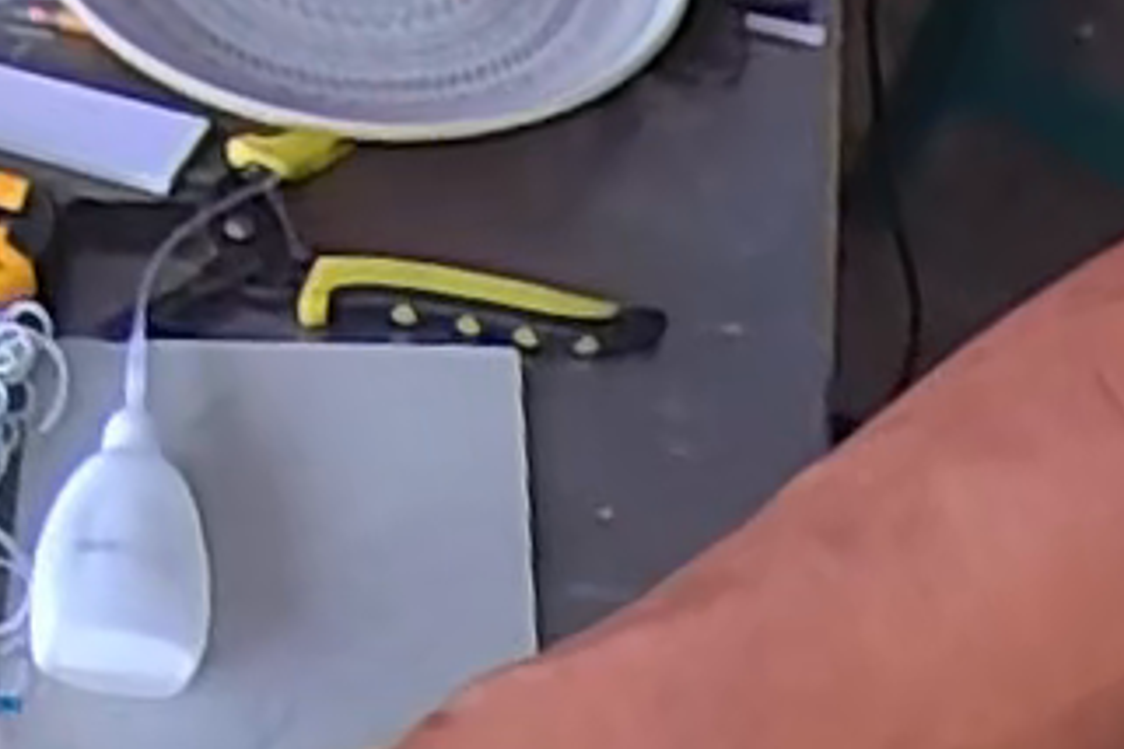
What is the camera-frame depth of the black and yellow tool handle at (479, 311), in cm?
63.7
